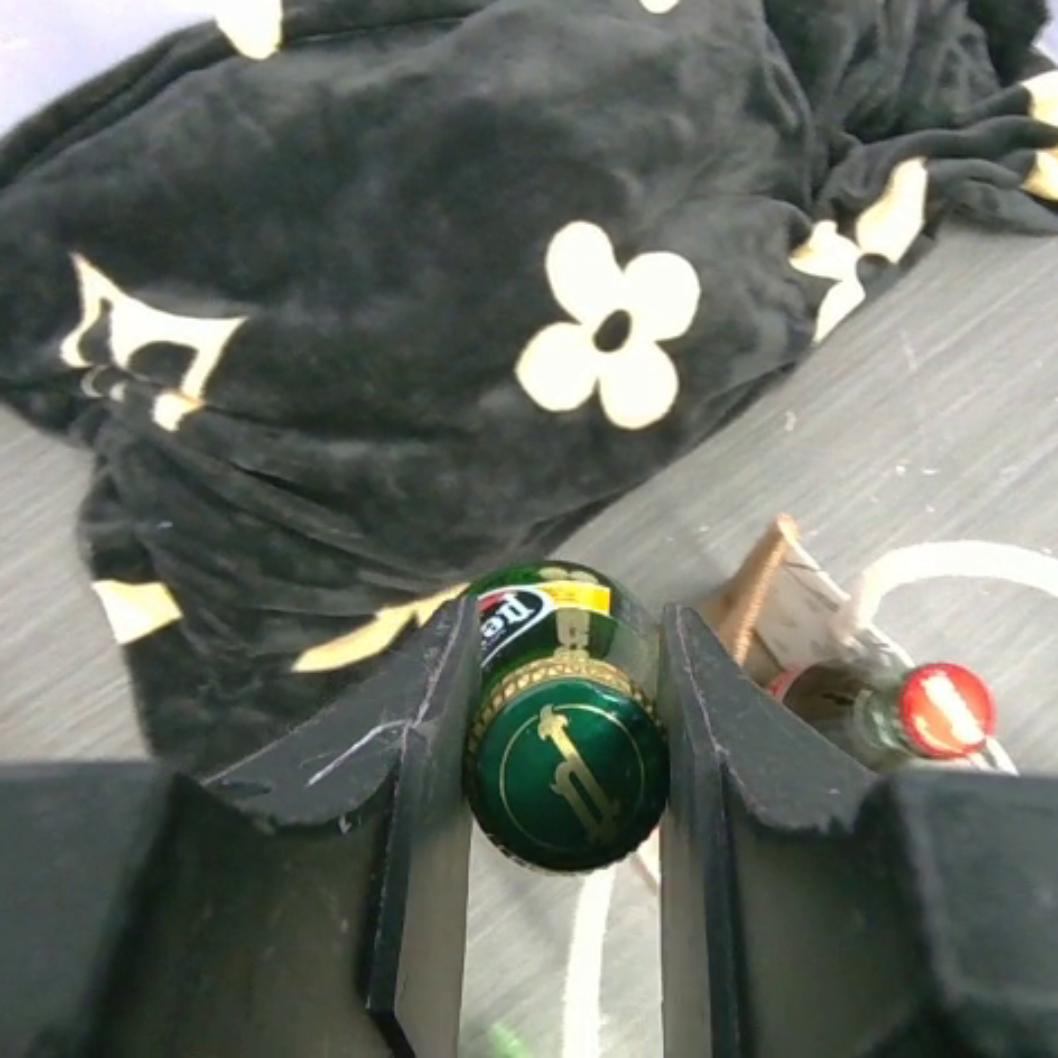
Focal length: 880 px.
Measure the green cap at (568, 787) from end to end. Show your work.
Physical span ≈ 2.7 cm
Edges: (568, 653), (568, 870)
Apparent span = 870 - 653 = 217 px
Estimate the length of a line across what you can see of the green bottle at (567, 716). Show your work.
Physical span ≈ 2.0 cm
Edges: (476, 716), (657, 716)
Apparent span = 657 - 476 = 181 px
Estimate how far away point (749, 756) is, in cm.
8.3
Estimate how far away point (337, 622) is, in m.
0.470
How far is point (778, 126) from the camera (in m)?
0.502
